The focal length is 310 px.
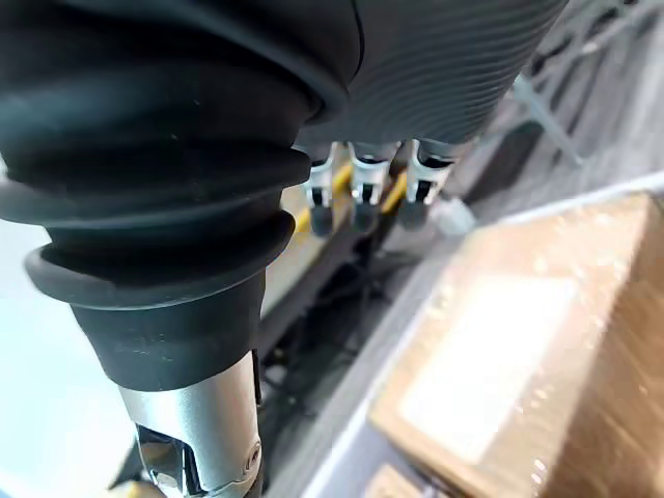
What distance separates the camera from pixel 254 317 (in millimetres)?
80

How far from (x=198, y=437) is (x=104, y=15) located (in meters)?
0.086

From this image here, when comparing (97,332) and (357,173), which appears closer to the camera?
(97,332)

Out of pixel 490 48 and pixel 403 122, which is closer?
pixel 490 48

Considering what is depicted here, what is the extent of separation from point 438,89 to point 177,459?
4.23 inches

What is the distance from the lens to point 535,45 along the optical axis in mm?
61

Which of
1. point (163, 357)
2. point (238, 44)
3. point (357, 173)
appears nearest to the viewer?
point (238, 44)

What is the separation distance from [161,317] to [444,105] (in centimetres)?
7.7

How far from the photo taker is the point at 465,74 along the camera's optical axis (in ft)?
0.211

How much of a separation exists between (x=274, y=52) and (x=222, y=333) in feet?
0.184

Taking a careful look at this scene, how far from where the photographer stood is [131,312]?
0.198 ft

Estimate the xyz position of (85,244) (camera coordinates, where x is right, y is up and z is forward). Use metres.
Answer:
(-0.041, 0.003, 0.054)

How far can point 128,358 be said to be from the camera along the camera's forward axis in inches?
2.56

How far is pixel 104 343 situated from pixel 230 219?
0.036 meters

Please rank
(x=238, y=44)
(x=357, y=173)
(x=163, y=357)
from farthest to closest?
(x=357, y=173) > (x=163, y=357) > (x=238, y=44)

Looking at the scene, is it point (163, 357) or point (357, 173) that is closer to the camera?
point (163, 357)

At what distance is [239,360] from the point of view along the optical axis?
8.1 centimetres

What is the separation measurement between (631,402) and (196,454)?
0.188 m

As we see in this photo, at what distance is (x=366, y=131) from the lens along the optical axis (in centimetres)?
8.5

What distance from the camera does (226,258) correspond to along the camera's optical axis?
6.1 centimetres

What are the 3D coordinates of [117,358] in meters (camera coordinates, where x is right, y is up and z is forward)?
(-0.043, -0.019, 0.065)

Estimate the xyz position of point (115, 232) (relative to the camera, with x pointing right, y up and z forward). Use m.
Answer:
(-0.036, 0.005, 0.053)

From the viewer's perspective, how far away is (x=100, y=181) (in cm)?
4.5
